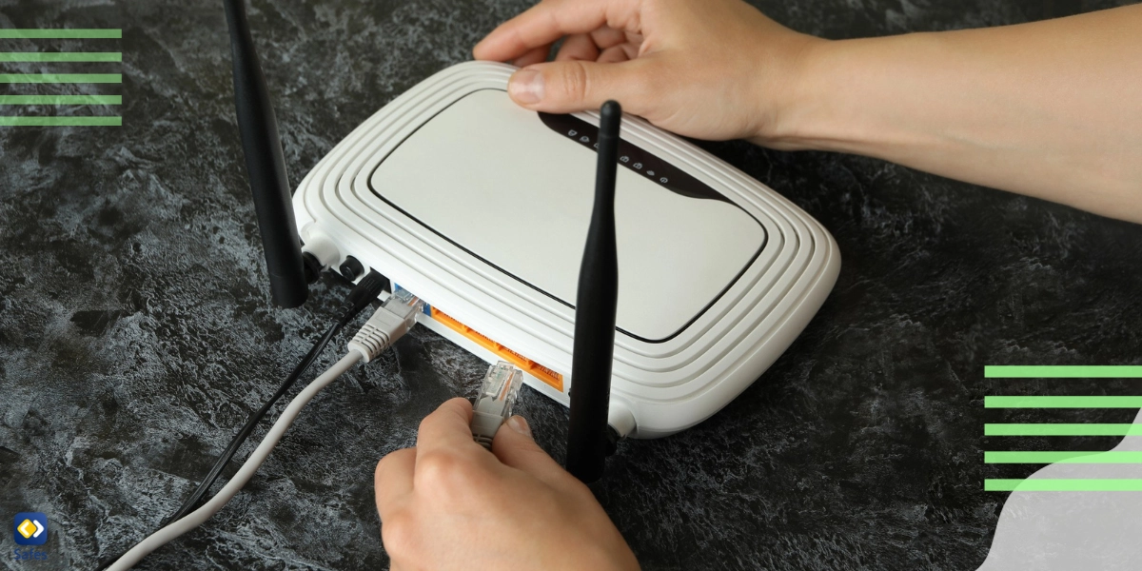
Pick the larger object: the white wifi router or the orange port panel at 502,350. The white wifi router is the bigger object.
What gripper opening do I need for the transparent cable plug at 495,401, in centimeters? It measures about 1.3 cm.
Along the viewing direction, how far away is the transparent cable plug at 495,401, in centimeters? Estimated at 42.8 cm.
